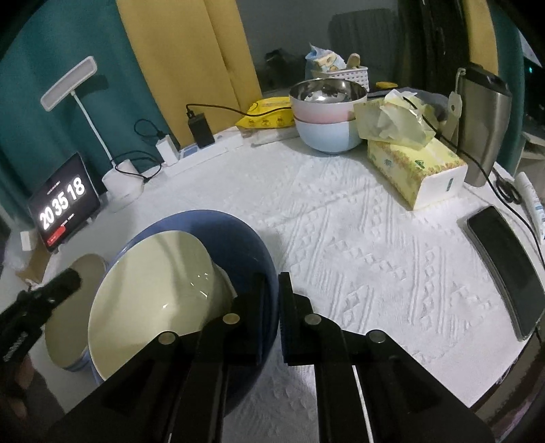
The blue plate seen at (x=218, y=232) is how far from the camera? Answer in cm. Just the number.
15.6
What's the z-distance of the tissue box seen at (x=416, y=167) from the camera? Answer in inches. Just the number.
6.8
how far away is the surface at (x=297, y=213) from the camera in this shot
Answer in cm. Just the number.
24.9
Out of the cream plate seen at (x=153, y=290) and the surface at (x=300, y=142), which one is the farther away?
surface at (x=300, y=142)
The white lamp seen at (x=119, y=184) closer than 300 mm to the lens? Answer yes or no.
No.
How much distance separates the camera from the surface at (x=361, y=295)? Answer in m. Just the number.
0.162
